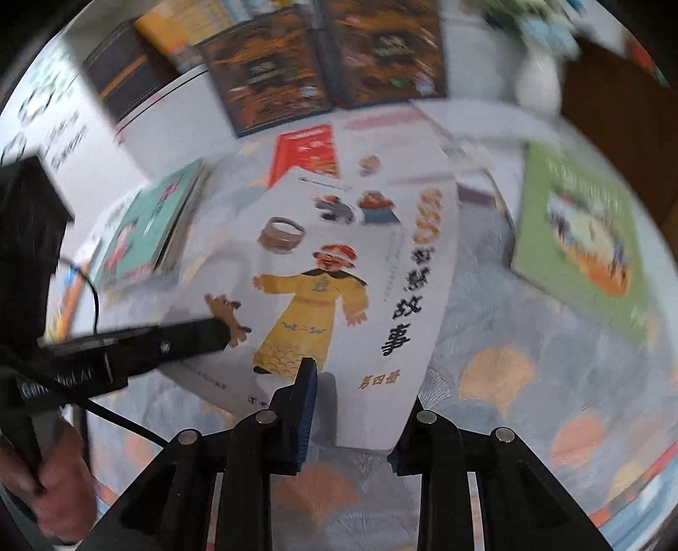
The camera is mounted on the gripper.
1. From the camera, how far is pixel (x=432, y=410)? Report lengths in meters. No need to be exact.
0.15
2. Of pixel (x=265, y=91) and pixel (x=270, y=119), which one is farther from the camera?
pixel (x=270, y=119)
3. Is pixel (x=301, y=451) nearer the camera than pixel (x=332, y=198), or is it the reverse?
pixel (x=301, y=451)
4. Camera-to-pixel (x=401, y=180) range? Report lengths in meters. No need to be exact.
0.23
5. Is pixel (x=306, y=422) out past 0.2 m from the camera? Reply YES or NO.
NO
